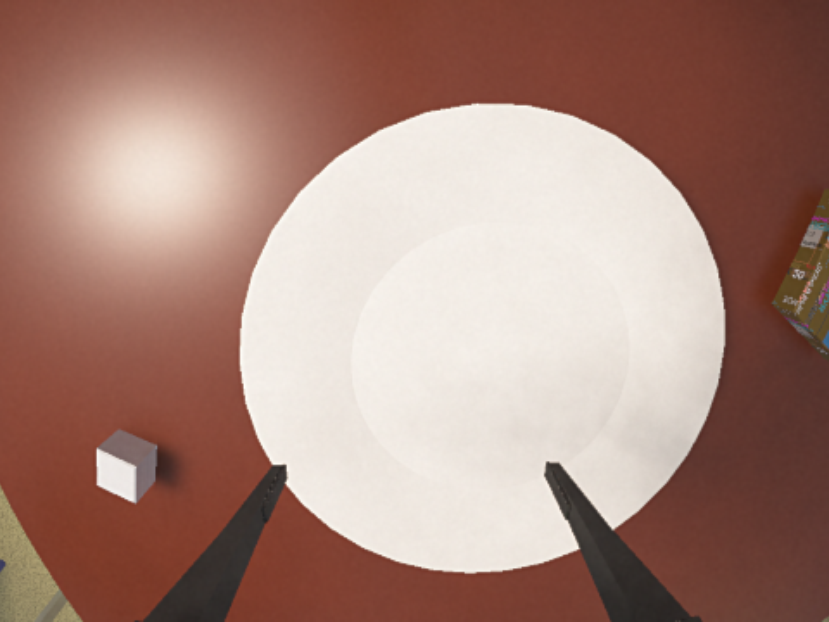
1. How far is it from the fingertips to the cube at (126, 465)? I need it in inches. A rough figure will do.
The cube at (126, 465) is 7 inches away.
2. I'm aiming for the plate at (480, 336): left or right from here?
For the plate, it's right.
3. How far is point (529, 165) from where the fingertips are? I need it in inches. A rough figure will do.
roughly 5 inches
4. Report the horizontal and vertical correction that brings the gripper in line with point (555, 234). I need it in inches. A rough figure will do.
The offset is 3 inches to the right and 3 inches up.
